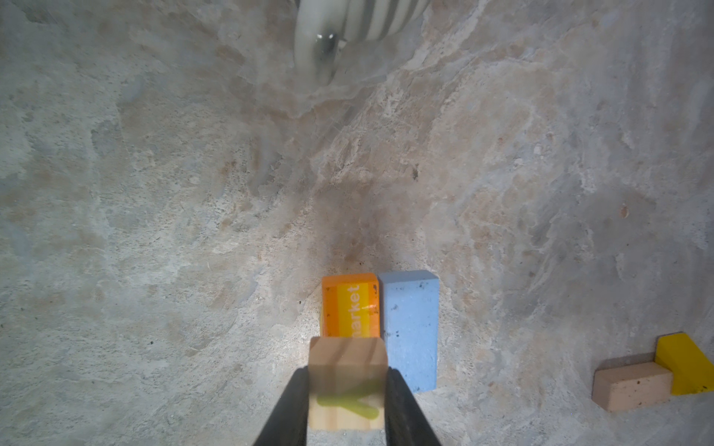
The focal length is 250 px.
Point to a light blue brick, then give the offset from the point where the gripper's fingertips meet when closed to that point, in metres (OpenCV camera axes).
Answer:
[410,328], offset (0.035, -0.007, 0.035)

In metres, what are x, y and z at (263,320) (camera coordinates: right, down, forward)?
(-0.059, 0.056, 0.183)

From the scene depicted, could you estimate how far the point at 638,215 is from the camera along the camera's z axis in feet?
0.664

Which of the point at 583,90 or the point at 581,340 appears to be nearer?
the point at 583,90

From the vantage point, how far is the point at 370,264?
0.185 m

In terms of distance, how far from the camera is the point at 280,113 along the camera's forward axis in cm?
16.1

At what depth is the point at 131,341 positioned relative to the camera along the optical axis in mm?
175

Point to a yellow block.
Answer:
(685, 362)

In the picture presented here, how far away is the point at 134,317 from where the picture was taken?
6.80 inches

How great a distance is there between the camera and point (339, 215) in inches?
6.93

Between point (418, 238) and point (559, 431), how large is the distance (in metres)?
0.228

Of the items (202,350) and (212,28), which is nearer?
(212,28)

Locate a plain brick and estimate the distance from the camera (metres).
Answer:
(631, 385), 0.213 metres

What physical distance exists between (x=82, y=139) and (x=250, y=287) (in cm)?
13.0

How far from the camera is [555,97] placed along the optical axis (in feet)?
0.585

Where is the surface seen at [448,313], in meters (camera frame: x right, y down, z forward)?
(0.083, 0.056, 0.199)

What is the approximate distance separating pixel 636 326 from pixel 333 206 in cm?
28.7

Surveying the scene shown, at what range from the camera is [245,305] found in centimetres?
18.0

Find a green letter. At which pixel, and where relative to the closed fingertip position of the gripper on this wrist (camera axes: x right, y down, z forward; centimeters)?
(347,385), offset (0.2, -0.1, -0.3)

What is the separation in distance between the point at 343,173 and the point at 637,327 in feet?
0.953
